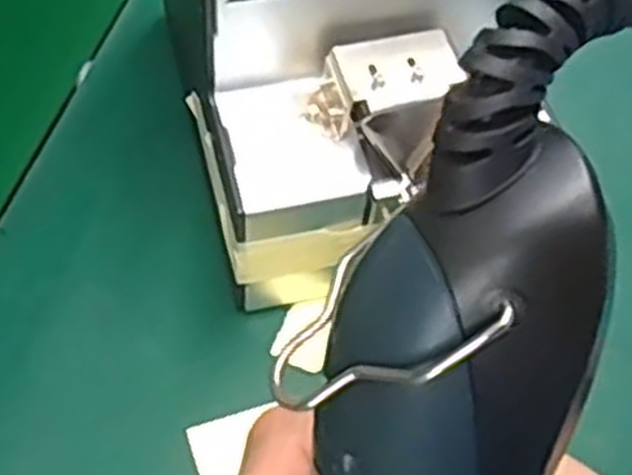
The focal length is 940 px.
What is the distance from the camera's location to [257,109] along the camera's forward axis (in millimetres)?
397

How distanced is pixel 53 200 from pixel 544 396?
0.31 m

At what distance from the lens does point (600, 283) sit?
0.15m

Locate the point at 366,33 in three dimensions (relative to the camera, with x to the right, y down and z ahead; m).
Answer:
(0.019, -0.078, 0.357)

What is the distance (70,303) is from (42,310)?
0.041 ft

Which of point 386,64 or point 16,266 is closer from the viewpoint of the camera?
point 386,64

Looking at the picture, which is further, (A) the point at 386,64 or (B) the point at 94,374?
(B) the point at 94,374

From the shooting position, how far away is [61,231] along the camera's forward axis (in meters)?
0.41

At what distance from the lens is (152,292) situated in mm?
392

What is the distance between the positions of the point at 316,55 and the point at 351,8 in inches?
0.85

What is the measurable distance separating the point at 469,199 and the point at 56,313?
285 millimetres

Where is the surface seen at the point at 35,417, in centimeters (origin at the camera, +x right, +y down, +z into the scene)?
(-11.1, 7.1, 36.2)

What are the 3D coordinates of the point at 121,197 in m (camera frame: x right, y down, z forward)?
(-0.087, -0.018, 0.411)

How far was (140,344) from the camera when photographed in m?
0.38

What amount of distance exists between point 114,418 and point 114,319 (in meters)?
0.04

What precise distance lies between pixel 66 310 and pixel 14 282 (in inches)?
1.09

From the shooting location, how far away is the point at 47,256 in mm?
401

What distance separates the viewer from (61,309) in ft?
1.28

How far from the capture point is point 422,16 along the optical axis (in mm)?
358

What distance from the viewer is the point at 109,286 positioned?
395 mm
